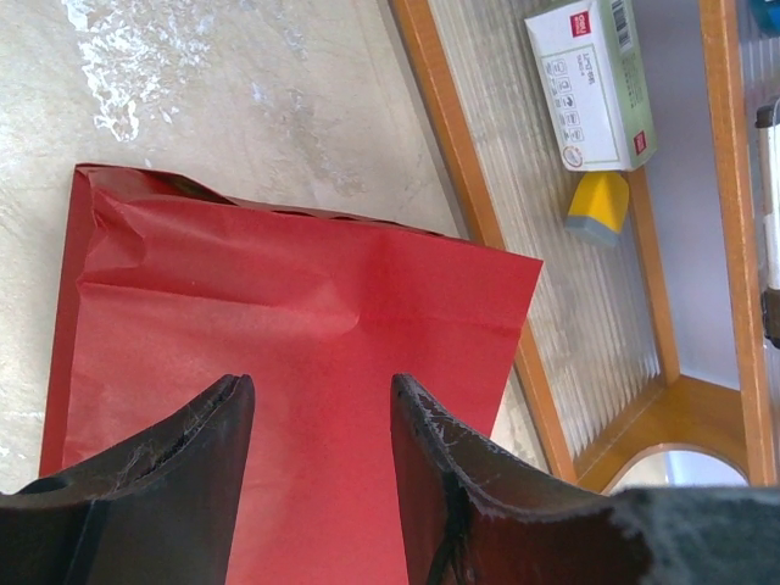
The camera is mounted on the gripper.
1. If the camera pans right, will the red paper at (218, 287) drift toward the middle of the frame?
no
2. If I push the red paper at (218, 287) from its right side, will it move toward the centre or away from the centre of the photo?
away from the centre
